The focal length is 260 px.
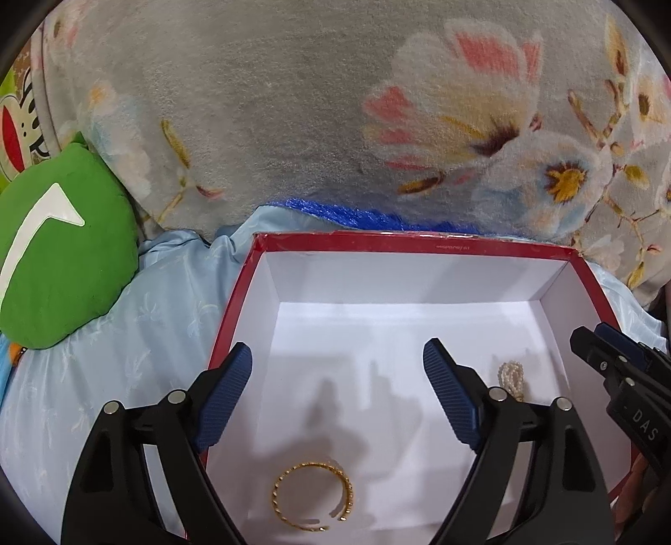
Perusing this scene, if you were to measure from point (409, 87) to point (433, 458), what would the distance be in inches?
12.41

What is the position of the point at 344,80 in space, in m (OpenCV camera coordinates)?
(0.008, -0.171, 0.185)

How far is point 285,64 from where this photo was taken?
0.17 metres

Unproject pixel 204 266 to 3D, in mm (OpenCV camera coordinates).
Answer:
(-155, -7, 279)

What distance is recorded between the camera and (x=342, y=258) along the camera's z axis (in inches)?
8.23

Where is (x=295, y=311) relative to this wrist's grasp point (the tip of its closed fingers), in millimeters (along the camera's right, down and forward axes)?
(-40, 5, 123)

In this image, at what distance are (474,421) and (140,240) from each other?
1.542ft

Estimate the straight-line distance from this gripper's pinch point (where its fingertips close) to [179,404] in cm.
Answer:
8.3

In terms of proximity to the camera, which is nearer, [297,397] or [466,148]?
[297,397]

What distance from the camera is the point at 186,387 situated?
0.19 metres

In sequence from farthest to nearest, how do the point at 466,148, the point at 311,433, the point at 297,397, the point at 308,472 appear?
the point at 466,148 > the point at 297,397 > the point at 311,433 > the point at 308,472

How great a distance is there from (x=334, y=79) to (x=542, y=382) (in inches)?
14.29

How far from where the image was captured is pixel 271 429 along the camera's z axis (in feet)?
0.58

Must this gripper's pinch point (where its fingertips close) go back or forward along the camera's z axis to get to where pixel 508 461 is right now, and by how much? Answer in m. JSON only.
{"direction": "back", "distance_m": 0.089}

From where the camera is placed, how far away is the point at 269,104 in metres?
0.21

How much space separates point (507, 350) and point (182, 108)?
429 mm

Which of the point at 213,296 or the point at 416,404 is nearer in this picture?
the point at 416,404

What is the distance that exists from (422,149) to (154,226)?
396 millimetres

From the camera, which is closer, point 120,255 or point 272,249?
point 272,249

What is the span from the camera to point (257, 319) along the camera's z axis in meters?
0.20

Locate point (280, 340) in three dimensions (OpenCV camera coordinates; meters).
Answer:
(-0.052, 0.064, 0.234)

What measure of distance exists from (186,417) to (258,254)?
15.0 cm

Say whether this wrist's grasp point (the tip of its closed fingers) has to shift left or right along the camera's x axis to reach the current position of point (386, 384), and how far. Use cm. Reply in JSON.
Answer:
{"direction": "right", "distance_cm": 4.4}

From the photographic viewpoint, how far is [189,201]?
12.00 inches

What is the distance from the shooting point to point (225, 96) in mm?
197

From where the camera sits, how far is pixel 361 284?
230mm

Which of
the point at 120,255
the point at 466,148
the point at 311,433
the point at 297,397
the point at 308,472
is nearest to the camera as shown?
the point at 308,472
